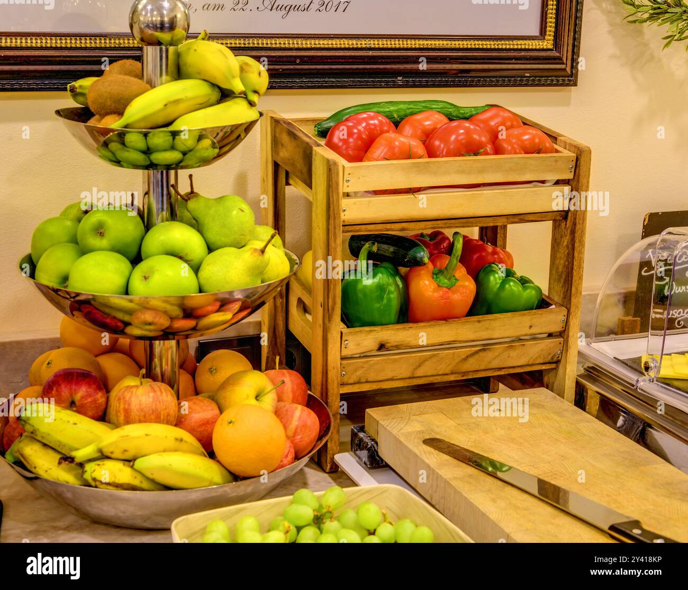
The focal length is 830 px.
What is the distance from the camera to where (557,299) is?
1.37 meters

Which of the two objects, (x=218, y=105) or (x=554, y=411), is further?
(x=554, y=411)

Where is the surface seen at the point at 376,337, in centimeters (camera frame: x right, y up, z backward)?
(5, -6, -122)

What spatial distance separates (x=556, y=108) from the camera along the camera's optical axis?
1.67m

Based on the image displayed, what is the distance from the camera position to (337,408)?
1.23 metres

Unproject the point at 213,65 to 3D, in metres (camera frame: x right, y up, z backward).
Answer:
(-0.16, 0.28, -1.00)

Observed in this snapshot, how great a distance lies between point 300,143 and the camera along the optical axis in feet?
4.19

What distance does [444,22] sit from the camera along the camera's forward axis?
152 centimetres

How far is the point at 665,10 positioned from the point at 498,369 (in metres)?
0.84

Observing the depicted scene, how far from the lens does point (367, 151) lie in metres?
1.25

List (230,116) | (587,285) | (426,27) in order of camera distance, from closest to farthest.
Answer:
1. (230,116)
2. (426,27)
3. (587,285)

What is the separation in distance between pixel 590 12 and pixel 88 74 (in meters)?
0.96

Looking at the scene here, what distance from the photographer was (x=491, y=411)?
1.26 m

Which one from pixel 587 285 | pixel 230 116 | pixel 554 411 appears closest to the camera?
pixel 230 116

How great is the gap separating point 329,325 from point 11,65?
0.65m

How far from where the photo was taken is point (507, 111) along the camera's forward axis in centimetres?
138

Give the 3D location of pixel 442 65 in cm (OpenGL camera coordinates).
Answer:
(18, 42, -155)

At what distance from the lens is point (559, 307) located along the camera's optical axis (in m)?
1.34

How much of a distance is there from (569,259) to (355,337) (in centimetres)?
38

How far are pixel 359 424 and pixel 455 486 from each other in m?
0.44

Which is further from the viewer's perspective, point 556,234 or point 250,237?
point 556,234

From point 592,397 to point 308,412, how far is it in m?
0.50

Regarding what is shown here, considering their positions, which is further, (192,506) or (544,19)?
(544,19)
